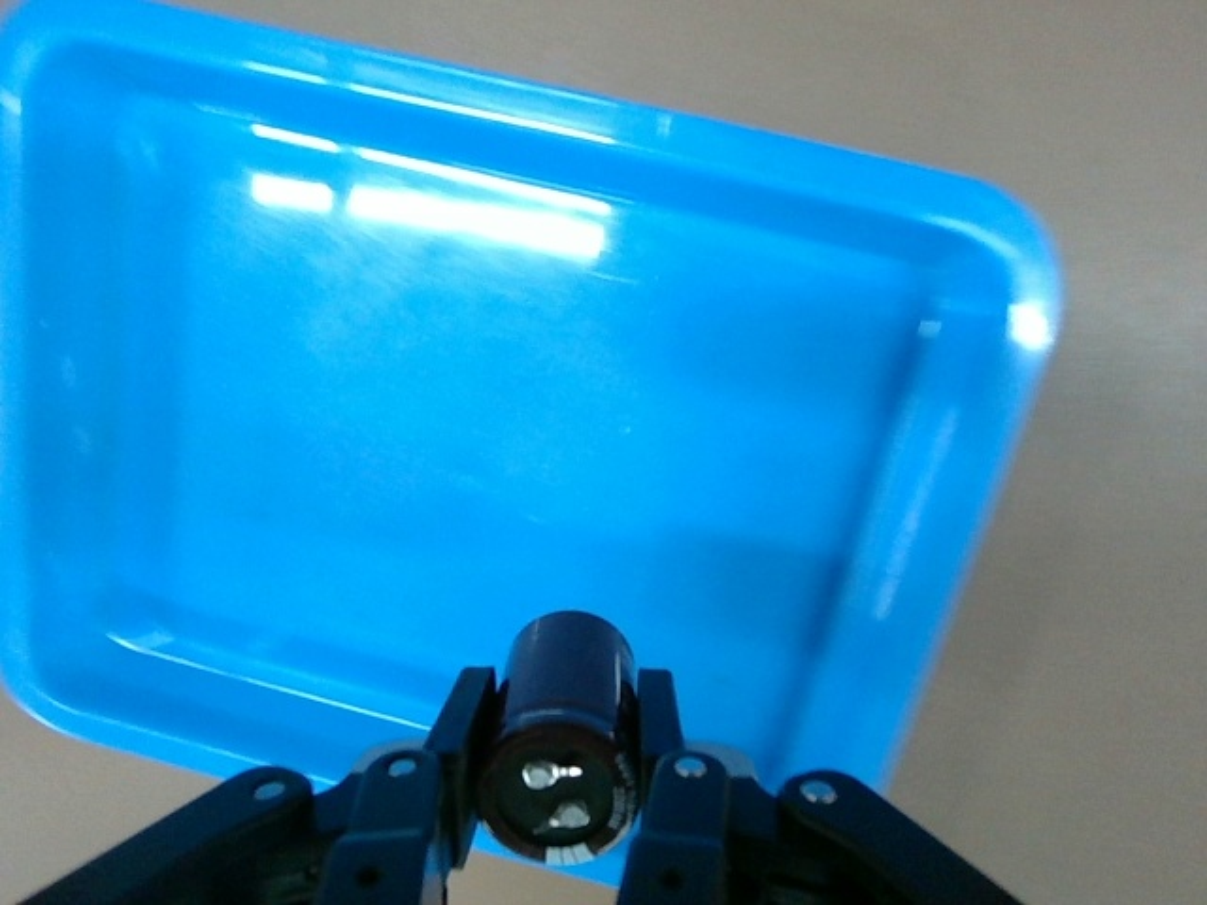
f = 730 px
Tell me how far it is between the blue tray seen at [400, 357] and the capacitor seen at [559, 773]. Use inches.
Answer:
6.9 inches.
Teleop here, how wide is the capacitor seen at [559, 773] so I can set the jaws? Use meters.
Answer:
0.024 meters.
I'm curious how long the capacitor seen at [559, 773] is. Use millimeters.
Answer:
49 millimeters.
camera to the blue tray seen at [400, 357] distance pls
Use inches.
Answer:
10.3 inches.
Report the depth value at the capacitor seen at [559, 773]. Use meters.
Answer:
0.124 meters.
